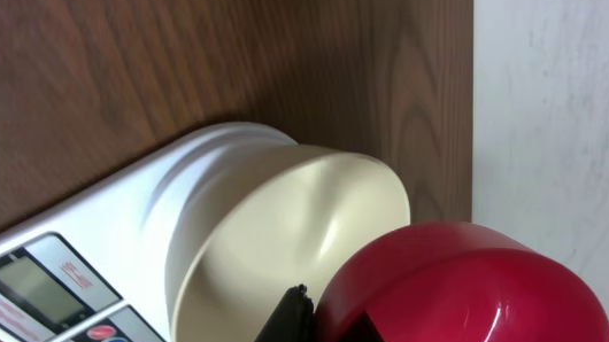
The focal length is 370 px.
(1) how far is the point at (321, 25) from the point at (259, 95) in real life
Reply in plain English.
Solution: Approximately 70 millimeters.
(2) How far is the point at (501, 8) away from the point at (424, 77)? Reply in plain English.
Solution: Best guess: 95 millimeters.
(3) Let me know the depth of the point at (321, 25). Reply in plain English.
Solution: 279 millimeters or so.
